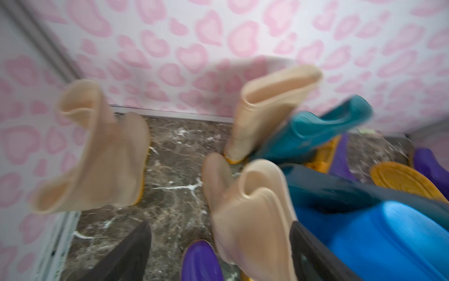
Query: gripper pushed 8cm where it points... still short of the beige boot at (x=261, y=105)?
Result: Yep
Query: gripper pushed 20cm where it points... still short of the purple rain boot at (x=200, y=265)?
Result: Nope
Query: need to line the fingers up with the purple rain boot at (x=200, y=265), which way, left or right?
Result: Left, no doubt.
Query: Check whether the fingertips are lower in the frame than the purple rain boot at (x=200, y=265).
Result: Nope.
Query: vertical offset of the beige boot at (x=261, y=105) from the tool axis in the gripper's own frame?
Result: Move 25mm up.
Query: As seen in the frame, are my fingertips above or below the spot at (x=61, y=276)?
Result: The fingertips appear above the spot at (x=61, y=276) in the frame.
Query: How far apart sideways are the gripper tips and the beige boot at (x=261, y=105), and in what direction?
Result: That's 62mm to the right.
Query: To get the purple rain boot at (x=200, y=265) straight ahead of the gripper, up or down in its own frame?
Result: It's down.
